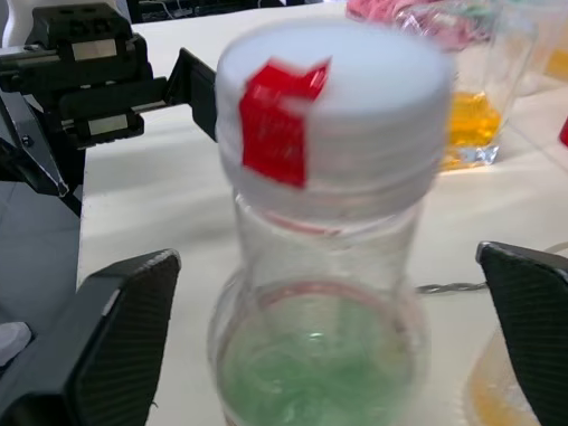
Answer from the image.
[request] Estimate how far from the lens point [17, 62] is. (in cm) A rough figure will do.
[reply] 18 cm
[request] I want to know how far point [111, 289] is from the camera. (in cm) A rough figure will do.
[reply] 7 cm
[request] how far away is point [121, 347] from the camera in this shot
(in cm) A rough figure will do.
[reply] 7 cm
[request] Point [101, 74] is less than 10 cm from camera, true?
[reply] No
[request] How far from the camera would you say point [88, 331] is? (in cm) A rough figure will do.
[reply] 6 cm
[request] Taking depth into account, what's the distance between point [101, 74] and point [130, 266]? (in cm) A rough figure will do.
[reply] 15 cm
